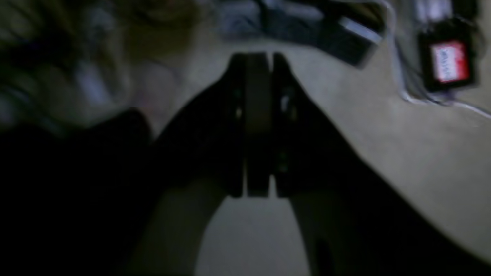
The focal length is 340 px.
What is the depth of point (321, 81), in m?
0.819
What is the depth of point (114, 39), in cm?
81.6
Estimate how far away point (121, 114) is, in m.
0.858
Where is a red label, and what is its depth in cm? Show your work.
Position in the image: (447, 62)
Opposite edges: (446, 41), (452, 81)
Size in pixels = √((452 − 446)² + (81 − 41)²) = 40 px
Actual size ≈ 8.4 cm
Depth = focal length × actual size ÷ size in pixels = 340 × 8.4 ÷ 40 = 71.4 cm
